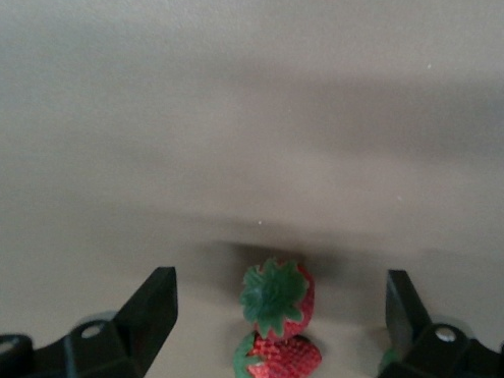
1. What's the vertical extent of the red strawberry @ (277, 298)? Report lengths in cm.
Its top is 2.5 centimeters up.
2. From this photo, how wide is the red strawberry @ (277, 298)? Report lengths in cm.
3.0 centimeters wide.
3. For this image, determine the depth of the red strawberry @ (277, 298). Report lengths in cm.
That's 16.0 centimeters.
